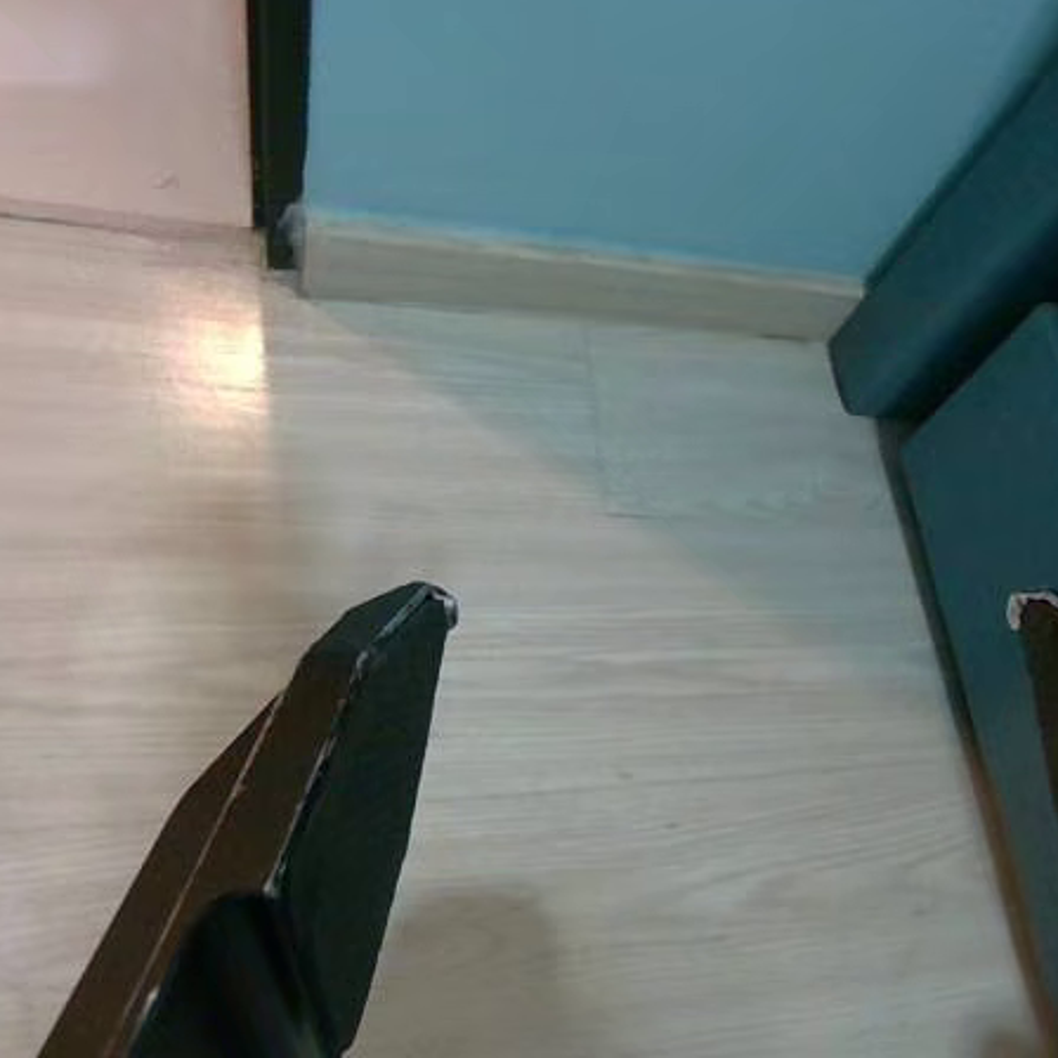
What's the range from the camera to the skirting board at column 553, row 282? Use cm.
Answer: Looking through the camera, the skirting board at column 553, row 282 is about 76 cm away.
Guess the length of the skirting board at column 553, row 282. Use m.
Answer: The estimated length of the skirting board at column 553, row 282 is 0.46 m.
